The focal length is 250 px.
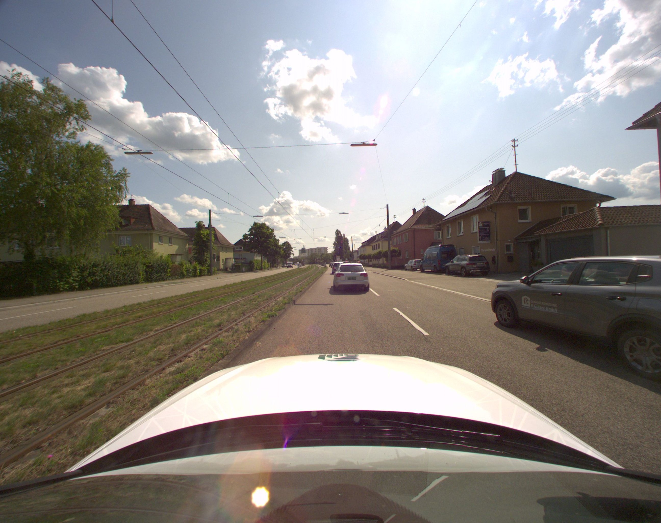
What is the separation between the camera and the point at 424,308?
7.95 m

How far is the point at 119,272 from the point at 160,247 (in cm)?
1305

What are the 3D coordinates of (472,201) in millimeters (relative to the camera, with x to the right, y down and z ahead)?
(13809, -5748, 24777)

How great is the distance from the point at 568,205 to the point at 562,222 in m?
6.05

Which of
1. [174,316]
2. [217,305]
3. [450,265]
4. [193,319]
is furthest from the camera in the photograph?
[450,265]

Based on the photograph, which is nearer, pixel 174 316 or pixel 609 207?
pixel 174 316

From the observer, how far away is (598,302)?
3.72 m

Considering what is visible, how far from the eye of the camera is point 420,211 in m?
46.9

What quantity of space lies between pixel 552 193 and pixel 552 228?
19.7 feet

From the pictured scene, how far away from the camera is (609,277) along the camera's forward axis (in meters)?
3.93

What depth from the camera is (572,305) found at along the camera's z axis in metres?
4.12

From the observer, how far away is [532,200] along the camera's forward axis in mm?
19049

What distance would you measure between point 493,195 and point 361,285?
54.7 feet

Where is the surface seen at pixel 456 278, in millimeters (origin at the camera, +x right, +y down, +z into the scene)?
(8883, 1306, 18064)

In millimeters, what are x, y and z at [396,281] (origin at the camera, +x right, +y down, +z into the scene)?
(4627, 1560, 18602)

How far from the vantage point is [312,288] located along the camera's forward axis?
14.0m

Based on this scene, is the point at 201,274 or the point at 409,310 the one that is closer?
the point at 409,310

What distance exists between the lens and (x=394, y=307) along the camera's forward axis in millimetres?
8068

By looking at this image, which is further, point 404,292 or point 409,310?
point 404,292

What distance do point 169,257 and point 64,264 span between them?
18308 millimetres

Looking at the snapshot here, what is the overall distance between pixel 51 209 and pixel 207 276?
61.8 feet

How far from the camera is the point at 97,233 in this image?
19.6 m

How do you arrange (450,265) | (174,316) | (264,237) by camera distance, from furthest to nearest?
(264,237)
(450,265)
(174,316)
